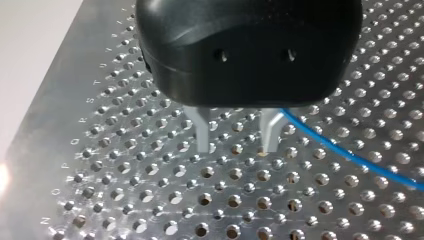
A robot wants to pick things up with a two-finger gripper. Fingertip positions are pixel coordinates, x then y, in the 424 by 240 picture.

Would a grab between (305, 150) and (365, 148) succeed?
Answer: No

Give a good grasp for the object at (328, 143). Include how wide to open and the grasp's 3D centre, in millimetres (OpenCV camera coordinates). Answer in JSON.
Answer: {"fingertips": [[327, 174], [342, 126]], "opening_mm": 44, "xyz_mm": [88, 15, 223]}

